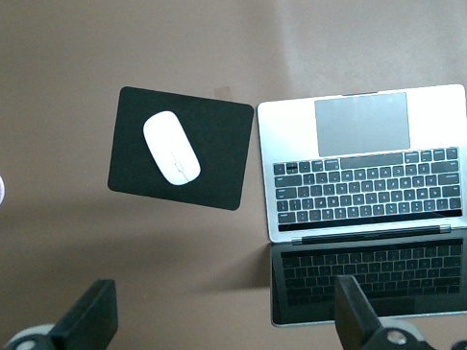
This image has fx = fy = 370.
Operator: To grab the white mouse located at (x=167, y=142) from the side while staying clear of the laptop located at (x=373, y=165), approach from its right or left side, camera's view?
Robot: left
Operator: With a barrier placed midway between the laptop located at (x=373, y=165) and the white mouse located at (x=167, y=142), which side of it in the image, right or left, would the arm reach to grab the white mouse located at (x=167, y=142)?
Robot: left
